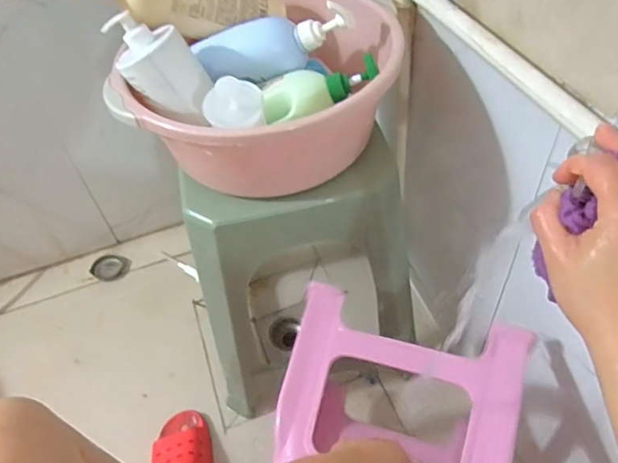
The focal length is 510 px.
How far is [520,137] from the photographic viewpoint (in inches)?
22.93

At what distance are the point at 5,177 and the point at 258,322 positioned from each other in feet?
2.082

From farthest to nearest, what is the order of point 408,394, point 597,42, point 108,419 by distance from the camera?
point 108,419 > point 408,394 > point 597,42

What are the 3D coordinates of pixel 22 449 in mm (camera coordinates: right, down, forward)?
(-263, 201, 473)

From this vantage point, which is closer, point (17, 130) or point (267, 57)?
point (267, 57)

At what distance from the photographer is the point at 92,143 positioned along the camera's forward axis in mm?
1113

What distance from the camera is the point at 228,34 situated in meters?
0.675

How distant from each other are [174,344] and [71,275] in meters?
0.323

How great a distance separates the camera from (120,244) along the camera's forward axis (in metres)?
1.326

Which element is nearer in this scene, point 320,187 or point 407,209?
point 320,187

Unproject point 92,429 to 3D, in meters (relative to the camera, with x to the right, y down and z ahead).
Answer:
(-0.468, 0.430, 1.114)

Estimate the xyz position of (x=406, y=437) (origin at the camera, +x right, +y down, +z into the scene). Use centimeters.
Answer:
(17.4, 36.8, 91.4)

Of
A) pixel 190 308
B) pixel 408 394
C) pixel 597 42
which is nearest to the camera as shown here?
pixel 597 42

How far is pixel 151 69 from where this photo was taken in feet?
1.941

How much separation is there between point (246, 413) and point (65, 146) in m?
0.675

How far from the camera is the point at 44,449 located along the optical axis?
487 millimetres

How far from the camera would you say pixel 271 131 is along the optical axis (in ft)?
1.745

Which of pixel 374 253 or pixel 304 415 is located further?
pixel 374 253

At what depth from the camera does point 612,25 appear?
0.441 metres

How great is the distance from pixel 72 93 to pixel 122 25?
500 mm

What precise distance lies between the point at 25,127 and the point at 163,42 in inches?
23.70

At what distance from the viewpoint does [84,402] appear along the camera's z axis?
44.42 inches

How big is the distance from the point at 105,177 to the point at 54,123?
17.2 cm
